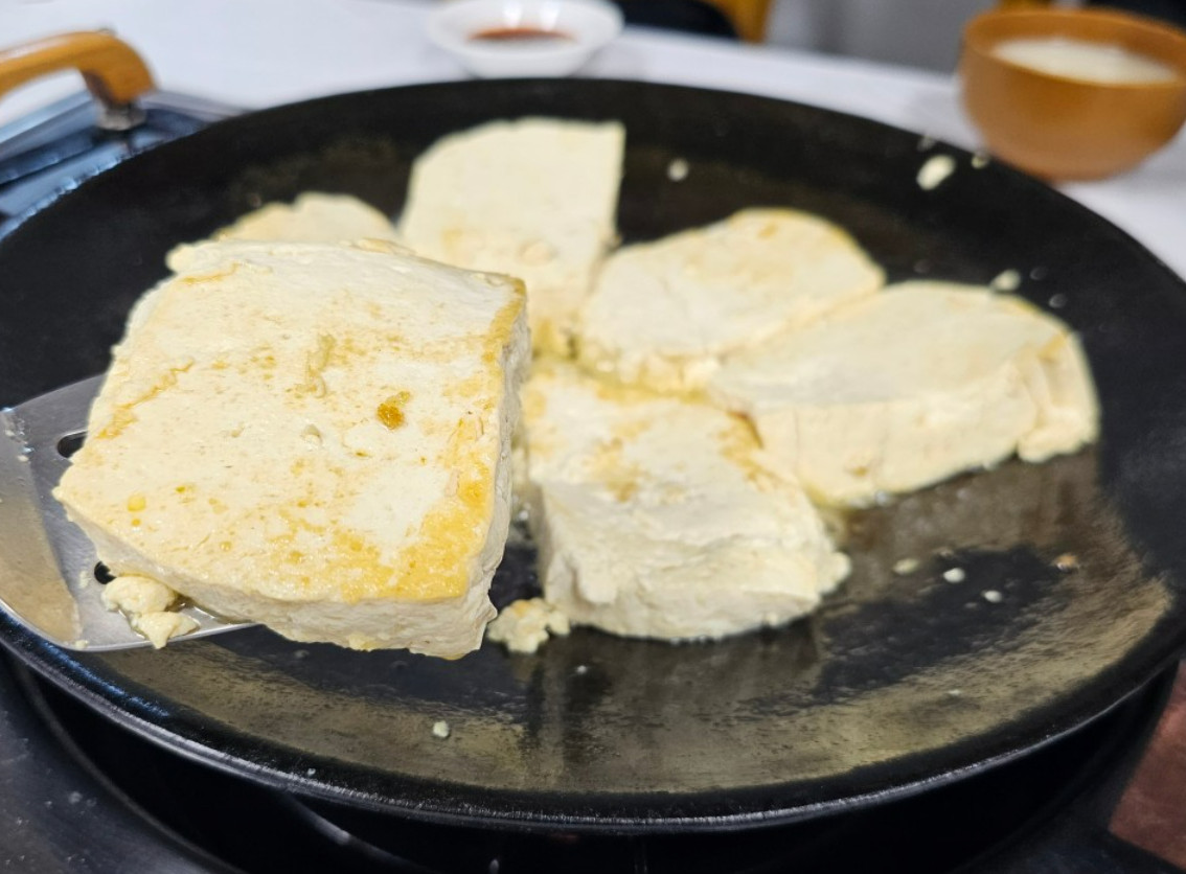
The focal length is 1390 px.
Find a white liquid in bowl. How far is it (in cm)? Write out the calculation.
Pixel: (1082, 61)
Endpoints: (993, 46), (1178, 75)
Apparent size = √((1178 - 993)² + (75 - 46)²) = 187 px
Physical size ≈ 7.7 cm
Distance from the camera = focal length · physical size / apparent size = 1390 · 7.7 / 187 = 57.2 cm
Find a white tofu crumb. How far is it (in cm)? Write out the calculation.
Pixel: (527, 625)
Endpoints: (486, 634), (567, 617)
Apparent size = √((567 - 486)² + (634 - 617)²) = 83 px
Physical size ≈ 2.3 cm
Distance from the camera = focal length · physical size / apparent size = 1390 · 2.3 / 83 = 38.5 cm
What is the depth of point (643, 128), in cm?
53.1
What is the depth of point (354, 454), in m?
0.344
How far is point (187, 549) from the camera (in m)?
0.330
